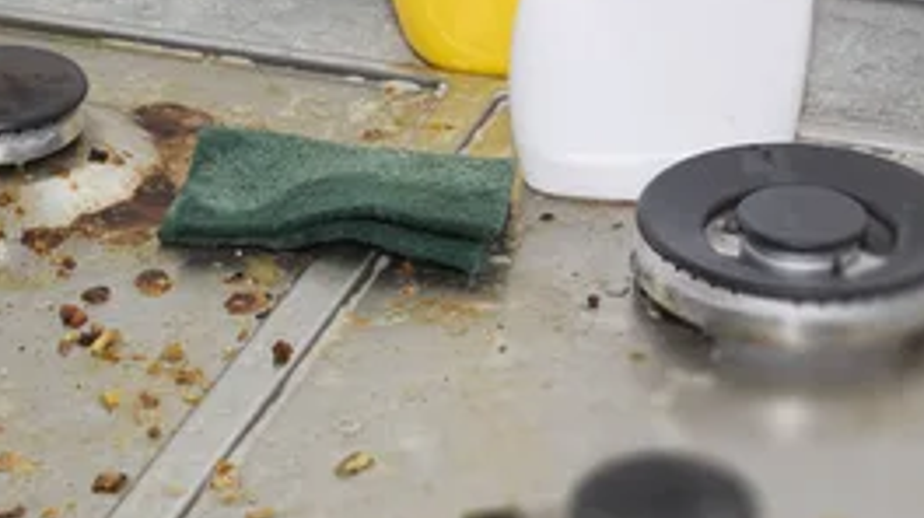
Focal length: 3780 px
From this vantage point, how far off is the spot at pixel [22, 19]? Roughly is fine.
I'd say 1.48m.
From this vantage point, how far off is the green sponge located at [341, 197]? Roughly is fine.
I'd say 1.27m.
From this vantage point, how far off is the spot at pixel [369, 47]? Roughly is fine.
I'd say 1.45m.
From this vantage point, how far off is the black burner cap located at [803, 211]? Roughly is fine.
I'd say 1.21m.
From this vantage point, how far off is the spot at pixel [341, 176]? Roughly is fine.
I'd say 1.28m.
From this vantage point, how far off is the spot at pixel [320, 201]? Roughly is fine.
I'd say 1.27m.
